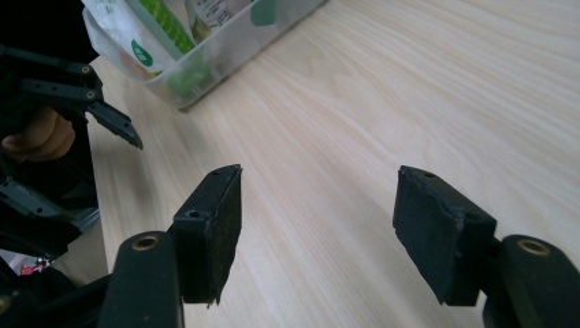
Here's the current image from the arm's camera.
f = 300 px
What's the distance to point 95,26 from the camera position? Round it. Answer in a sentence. The camera sees point 95,26 at a depth of 0.29 meters.
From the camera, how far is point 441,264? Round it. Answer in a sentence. By my estimate, point 441,264 is 0.08 meters from the camera.
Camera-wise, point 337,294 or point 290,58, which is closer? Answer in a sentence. For point 337,294 versus point 290,58, closer to the camera is point 337,294.
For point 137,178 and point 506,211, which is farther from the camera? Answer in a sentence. Of point 137,178 and point 506,211, the camera is farther from point 137,178.
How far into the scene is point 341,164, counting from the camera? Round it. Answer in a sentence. The depth at point 341,164 is 0.21 meters.
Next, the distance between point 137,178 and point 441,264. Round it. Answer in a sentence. From point 137,178 to point 441,264 it is 0.29 meters.
